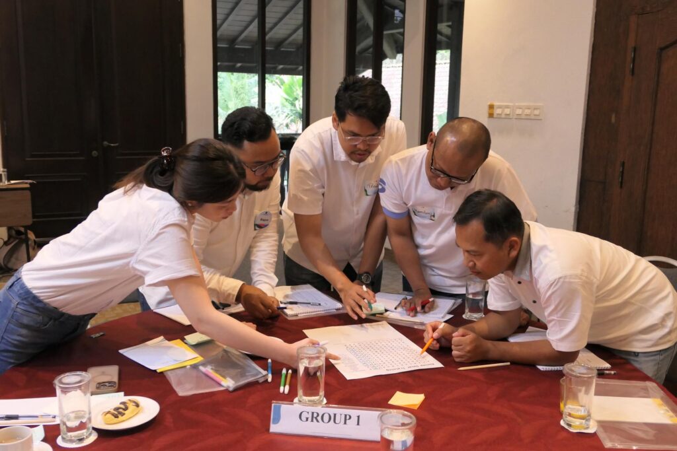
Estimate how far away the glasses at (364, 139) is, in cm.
227.3
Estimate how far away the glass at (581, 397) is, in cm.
155.4
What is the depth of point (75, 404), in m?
1.40
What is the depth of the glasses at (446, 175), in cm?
212.7
